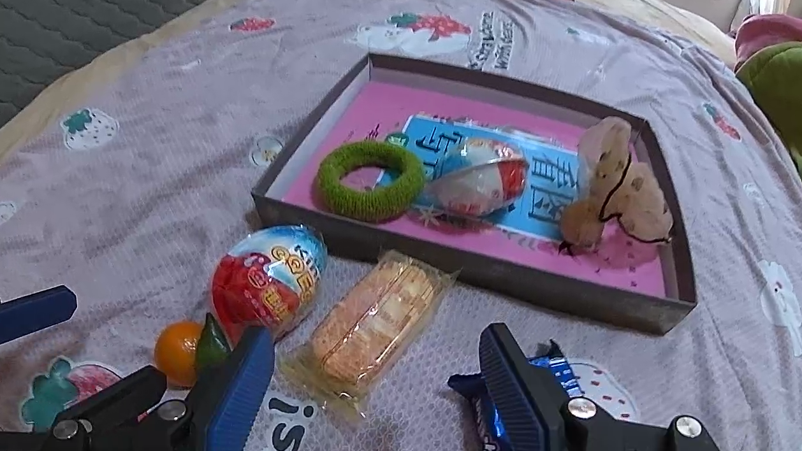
Question: Taking the toy egg near (480, 176) as the fixed target, in which direction, right or left, must the shallow grey box near (349, 239) travel within the frame?
A) left B) right
Answer: B) right

Question: Considering only width, is the toy egg near (480, 176) narrow enough to pass between fingers opened to 4 inches?
A) Yes B) No
Answer: A) Yes

